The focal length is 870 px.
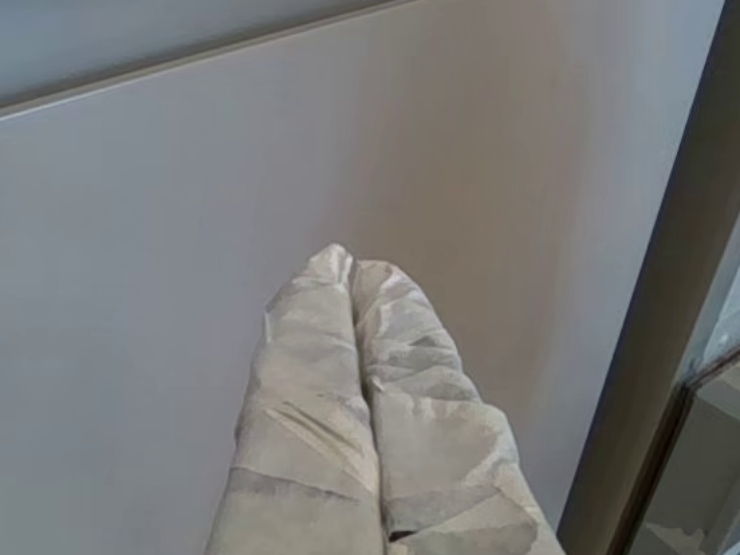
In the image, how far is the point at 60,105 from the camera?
0.733ft

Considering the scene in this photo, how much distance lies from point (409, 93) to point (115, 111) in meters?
0.114

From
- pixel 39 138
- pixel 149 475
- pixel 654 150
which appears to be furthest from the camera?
pixel 654 150

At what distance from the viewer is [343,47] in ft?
0.924

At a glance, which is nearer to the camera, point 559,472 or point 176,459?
point 176,459

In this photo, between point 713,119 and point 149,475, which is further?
point 713,119

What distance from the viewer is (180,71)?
24.5 cm

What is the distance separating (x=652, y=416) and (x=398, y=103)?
361mm

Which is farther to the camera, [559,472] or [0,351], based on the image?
[559,472]

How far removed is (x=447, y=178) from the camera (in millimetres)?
351

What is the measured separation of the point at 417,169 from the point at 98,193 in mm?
131

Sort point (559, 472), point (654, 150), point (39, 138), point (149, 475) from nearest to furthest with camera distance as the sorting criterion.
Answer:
point (39, 138)
point (149, 475)
point (654, 150)
point (559, 472)

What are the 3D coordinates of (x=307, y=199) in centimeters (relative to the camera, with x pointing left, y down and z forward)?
(2.3, -2.7, 30.6)

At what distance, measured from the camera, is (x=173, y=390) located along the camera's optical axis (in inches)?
12.11

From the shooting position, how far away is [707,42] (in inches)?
16.74

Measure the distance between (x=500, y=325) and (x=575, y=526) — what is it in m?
0.306

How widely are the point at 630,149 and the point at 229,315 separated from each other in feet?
0.739

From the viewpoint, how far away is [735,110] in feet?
1.550

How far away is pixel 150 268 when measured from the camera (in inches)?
10.79

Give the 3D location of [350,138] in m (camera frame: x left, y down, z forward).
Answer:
(0.008, -0.047, 0.306)

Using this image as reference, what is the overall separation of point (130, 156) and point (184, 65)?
0.030 m

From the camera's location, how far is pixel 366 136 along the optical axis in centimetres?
31.0

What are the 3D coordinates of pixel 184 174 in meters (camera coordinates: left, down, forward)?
(0.057, -0.031, 0.265)
